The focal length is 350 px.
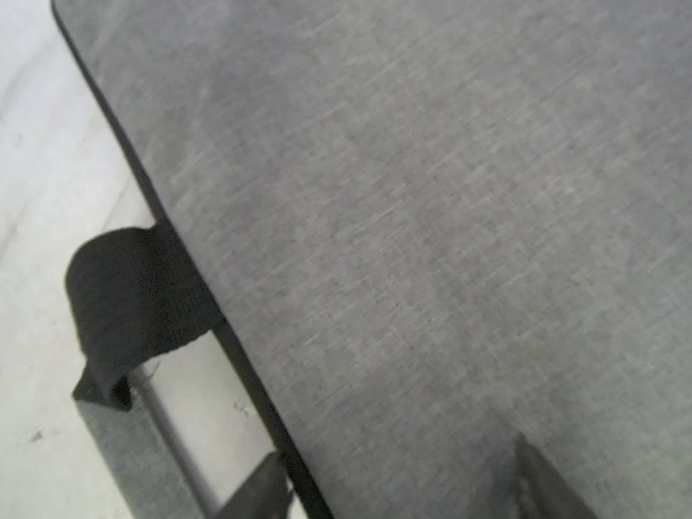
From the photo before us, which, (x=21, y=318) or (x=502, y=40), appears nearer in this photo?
(x=502, y=40)

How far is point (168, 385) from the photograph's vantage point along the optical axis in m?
0.136

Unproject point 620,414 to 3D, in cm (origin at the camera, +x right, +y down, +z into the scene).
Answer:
(6.4, 3.4, 7.2)

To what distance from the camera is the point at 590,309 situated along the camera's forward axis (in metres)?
0.079

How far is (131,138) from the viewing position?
12.5 centimetres

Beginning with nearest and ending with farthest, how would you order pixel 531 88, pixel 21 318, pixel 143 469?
pixel 531 88, pixel 143 469, pixel 21 318

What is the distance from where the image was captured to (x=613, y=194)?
0.274 ft

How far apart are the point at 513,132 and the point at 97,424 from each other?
0.541 ft

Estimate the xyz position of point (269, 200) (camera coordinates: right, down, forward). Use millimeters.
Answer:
(-21, -15, 104)

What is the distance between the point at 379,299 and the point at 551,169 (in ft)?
0.185

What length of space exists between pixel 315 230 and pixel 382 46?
0.186 ft

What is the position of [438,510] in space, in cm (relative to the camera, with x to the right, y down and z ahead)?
(2.2, 5.5, 7.8)

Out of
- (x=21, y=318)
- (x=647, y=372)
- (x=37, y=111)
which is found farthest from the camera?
(x=37, y=111)

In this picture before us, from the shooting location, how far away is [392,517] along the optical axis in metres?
0.080

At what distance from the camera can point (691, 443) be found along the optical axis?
0.224 feet

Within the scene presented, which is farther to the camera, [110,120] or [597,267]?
[110,120]

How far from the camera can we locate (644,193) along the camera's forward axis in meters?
0.082

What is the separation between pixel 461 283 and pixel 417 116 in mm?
47

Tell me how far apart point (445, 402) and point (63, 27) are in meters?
0.178

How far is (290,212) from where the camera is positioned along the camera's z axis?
0.102 m

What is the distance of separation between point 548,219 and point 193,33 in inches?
4.83

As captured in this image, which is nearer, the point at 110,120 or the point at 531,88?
the point at 531,88

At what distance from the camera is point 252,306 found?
99 millimetres
